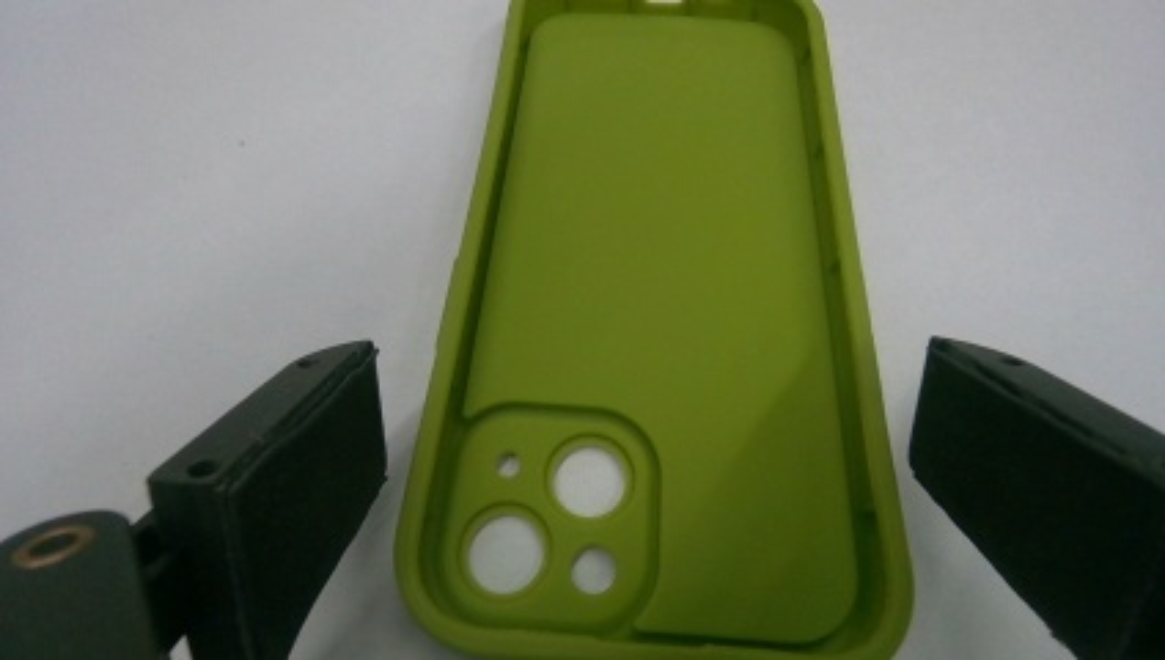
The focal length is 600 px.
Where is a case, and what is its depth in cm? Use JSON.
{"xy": [660, 317], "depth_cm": 11.7}
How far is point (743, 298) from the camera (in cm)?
11.9
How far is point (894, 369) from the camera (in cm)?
11.4
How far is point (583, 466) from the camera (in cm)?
10.6
